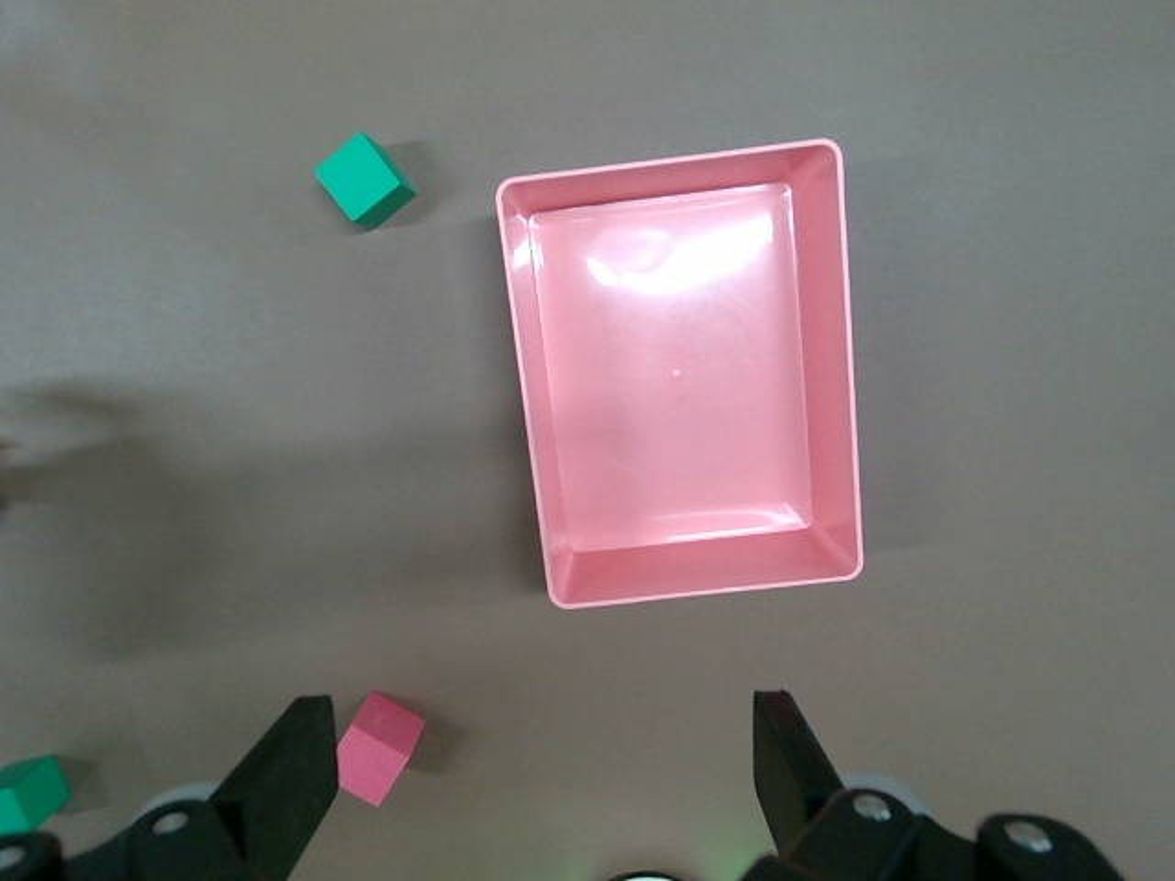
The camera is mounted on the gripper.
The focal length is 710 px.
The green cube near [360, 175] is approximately 5.4 centimetres in width.
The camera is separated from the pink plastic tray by 59.9 centimetres.
